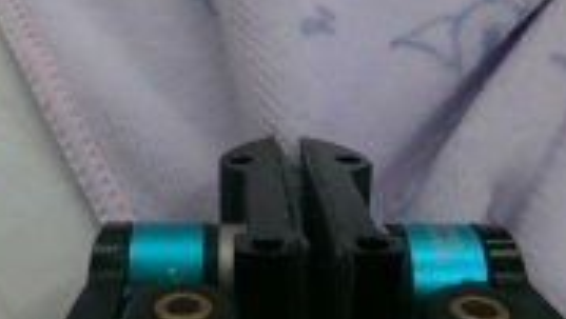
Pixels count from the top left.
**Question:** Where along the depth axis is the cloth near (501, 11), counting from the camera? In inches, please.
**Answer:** 5.8 inches

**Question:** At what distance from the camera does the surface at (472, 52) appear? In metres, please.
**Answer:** 0.138 metres

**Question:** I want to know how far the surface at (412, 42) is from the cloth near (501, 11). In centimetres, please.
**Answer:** 2.4 centimetres

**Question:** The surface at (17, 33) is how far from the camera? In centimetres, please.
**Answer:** 12.9 centimetres

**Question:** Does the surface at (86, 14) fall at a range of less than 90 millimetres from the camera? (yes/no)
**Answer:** No

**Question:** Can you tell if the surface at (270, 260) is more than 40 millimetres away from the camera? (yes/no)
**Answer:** Yes

